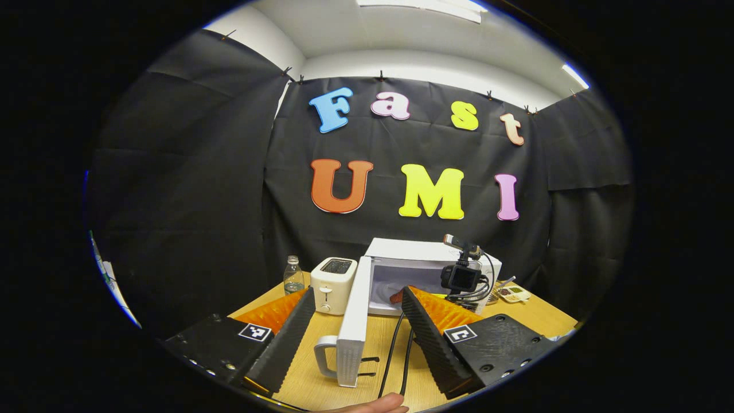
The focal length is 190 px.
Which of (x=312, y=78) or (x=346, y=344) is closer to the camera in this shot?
(x=346, y=344)

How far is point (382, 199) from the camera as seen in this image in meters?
0.85

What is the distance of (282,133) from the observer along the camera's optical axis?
831 mm

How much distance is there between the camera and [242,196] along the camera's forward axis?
0.69 meters

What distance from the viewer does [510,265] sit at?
29.61 inches

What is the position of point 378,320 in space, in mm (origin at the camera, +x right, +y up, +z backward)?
(42, -379, -453)

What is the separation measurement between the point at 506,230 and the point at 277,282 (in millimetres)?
1280

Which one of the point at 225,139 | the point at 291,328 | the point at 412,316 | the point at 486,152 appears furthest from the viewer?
the point at 486,152

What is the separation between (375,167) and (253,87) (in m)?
0.82

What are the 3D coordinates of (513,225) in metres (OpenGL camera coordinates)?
(0.813, -0.104, -0.758)

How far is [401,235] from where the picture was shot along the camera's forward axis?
83.9 cm

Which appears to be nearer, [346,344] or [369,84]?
[346,344]

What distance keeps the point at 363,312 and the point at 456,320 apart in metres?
0.15

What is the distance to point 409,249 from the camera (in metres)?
0.56

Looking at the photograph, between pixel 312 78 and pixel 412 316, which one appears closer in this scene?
pixel 412 316

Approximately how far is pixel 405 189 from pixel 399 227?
0.20m

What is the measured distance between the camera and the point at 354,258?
32.69 inches

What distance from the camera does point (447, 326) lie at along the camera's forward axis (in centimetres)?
7.7

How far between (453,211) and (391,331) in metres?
0.67

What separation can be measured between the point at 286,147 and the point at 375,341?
99.0cm

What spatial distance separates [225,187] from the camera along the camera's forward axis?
0.60 m

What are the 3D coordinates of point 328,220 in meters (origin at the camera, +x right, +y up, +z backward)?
(-0.171, -0.061, -0.843)

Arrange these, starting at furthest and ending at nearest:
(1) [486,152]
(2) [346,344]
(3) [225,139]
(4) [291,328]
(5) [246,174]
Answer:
(1) [486,152] → (5) [246,174] → (3) [225,139] → (2) [346,344] → (4) [291,328]
